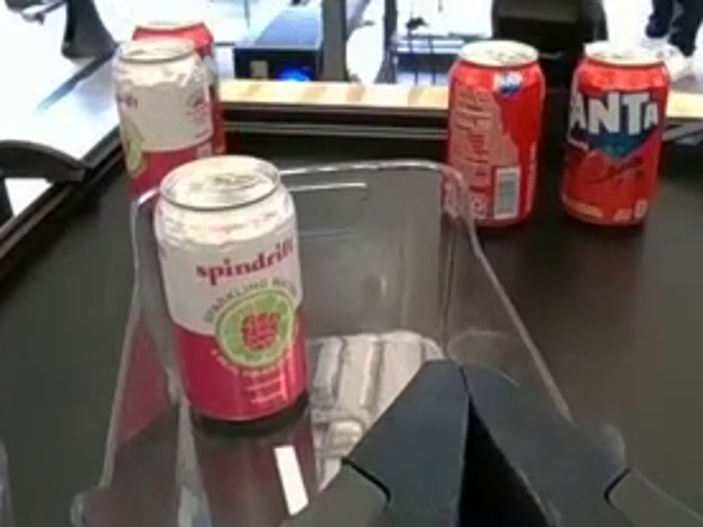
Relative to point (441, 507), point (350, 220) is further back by 15.5 inches.
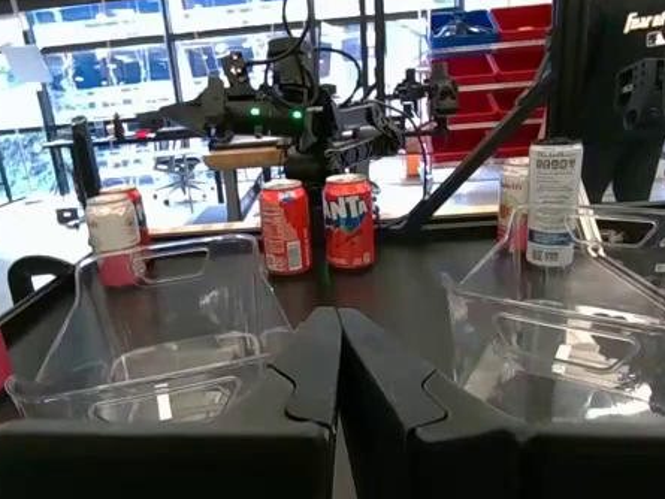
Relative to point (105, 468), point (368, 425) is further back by 1.8 inches.
